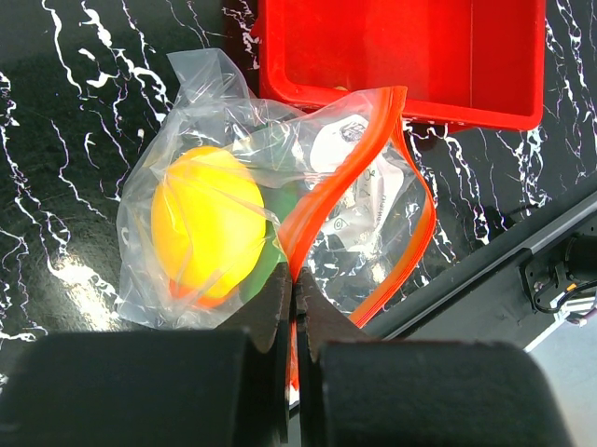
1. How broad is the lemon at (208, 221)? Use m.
0.071 m
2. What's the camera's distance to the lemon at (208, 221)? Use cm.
20.7 cm
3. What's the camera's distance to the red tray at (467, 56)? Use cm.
41.9 cm
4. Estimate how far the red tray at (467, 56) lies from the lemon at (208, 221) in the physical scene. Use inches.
15.0 in
